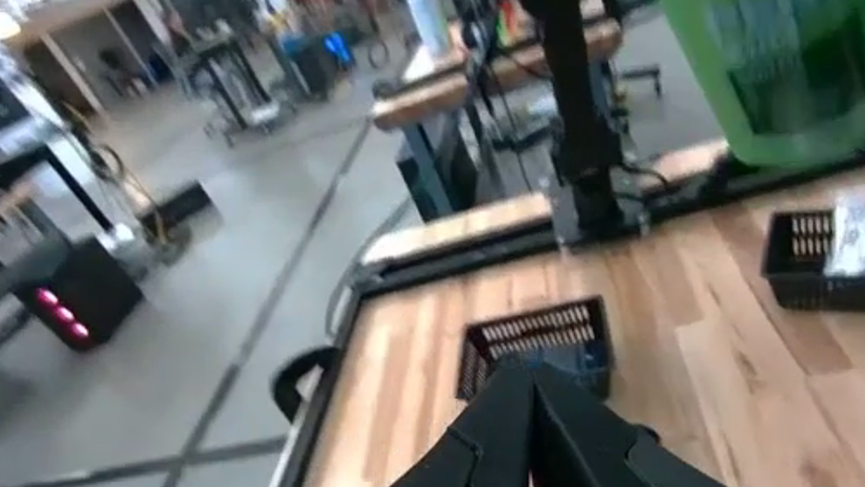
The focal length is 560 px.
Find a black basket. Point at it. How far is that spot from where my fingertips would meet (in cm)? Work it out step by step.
Where the fingertips would meet: at (527, 397), depth ≈ 11.0 cm
Black basket: at (559, 337), depth ≈ 61.5 cm
Ahead = object depth - fingertip depth = 61.5 - 11.0 = 50.5 cm
Right of the fingertips ≈ 8.1 cm
Down from the fingertips ≈ 2.2 cm
Straight-line distance = sqrt(ahead^2 + right^2 + down^2) = sqrt(50.5^2 + 8.1^2 + 2.2^2) = 51.2 cm
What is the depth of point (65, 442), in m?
2.533
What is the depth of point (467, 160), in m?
2.598
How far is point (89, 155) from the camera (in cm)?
399.4
